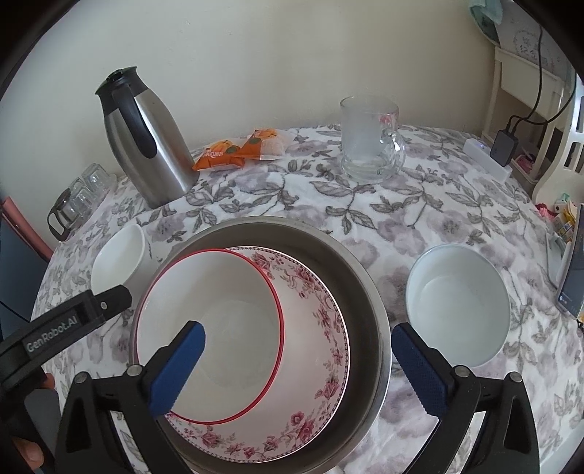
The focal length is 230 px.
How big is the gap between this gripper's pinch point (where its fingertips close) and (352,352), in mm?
49

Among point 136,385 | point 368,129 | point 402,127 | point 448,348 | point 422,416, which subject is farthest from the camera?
point 402,127

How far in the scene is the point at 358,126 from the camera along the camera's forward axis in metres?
0.243

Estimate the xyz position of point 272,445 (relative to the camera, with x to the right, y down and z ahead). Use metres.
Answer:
(-0.017, 0.136, 0.119)

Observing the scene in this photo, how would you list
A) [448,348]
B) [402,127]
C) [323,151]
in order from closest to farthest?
1. [448,348]
2. [323,151]
3. [402,127]

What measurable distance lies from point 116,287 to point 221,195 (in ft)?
0.774

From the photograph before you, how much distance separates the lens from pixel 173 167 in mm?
327

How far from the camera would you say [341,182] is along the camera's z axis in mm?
315

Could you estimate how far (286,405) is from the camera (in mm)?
147

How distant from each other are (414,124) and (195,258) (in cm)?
58.0

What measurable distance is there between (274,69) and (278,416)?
0.569 m

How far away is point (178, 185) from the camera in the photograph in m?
0.350

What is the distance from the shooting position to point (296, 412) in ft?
0.456

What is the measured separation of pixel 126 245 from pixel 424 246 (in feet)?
1.348

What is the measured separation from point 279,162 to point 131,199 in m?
0.366

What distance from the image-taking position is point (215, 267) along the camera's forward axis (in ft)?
0.525

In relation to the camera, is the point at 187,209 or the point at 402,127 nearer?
the point at 187,209

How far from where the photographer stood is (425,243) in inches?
9.42

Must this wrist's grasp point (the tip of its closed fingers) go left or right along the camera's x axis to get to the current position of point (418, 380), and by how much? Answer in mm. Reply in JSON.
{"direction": "right", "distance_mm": 50}

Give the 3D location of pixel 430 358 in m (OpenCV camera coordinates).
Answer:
(0.054, 0.040, 0.071)

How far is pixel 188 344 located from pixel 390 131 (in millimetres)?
297

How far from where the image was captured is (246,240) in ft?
0.675

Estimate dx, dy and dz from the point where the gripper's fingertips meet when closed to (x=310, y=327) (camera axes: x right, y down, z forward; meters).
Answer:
(0.010, 0.018, 0.038)

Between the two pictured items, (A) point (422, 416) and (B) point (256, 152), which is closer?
(A) point (422, 416)

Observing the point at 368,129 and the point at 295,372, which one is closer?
the point at 295,372

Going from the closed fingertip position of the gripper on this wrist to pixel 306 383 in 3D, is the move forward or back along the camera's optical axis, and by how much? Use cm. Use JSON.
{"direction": "forward", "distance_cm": 2.1}

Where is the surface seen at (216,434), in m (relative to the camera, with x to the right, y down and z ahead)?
(-0.066, 0.147, 0.134)
